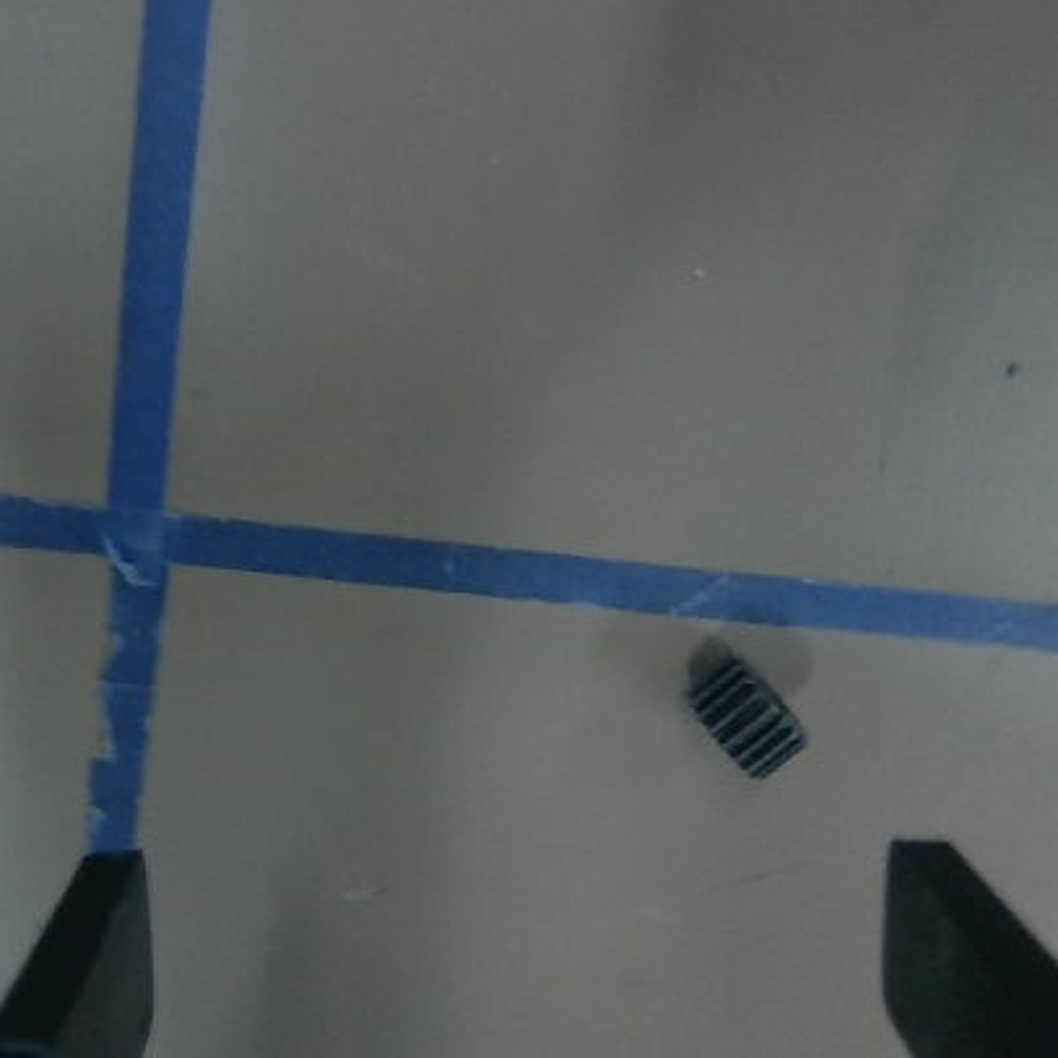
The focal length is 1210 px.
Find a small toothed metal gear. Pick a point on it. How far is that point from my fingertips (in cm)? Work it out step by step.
Where the fingertips would meet: pixel (508, 871), depth ≈ 16.0 cm
Small toothed metal gear: pixel (739, 708), depth ≈ 22.9 cm
Ahead = object depth − fingertip depth = 22.9 − 16.0 = 6.9 cm
Right of the fingertips ≈ 4.9 cm
Down from the fingertips ≈ -0.6 cm
Total distance = √(ahead² + right² + down²) = √(6.9² + 4.9² + (-0.6)²) = 8.5 cm
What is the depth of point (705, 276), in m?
0.207
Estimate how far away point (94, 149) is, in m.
0.192
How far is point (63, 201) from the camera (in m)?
0.194
